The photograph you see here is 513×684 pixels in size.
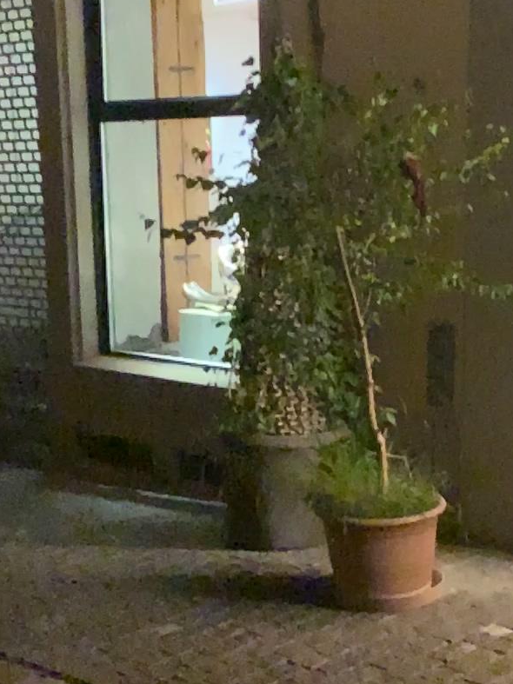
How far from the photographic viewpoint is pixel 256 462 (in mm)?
4981

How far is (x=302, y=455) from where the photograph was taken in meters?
4.98

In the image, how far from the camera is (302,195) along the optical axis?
15.2 feet

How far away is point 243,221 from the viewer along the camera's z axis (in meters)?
4.64

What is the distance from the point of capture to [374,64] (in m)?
5.02

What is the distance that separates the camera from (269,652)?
4599 mm

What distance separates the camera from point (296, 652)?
458 cm
